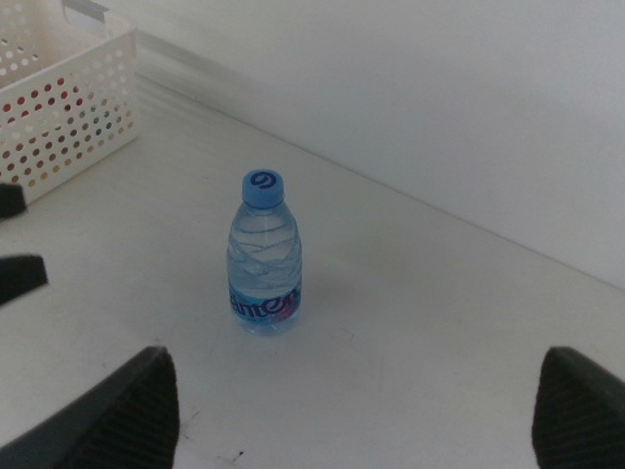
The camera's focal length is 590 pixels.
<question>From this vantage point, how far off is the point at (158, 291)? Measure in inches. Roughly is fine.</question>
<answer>23 inches</answer>
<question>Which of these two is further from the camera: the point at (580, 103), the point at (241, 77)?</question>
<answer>the point at (241, 77)</answer>
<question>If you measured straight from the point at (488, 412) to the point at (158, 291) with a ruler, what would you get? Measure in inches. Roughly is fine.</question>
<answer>13 inches</answer>
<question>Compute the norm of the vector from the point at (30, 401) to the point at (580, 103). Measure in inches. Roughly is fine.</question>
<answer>21 inches</answer>
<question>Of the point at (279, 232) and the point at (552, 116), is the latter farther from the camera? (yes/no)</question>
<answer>yes</answer>
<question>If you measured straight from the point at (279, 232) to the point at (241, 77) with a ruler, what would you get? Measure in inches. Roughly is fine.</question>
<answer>13 inches</answer>
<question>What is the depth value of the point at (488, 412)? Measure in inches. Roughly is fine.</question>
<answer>20 inches</answer>
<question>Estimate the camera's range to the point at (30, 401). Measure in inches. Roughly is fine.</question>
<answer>19 inches</answer>
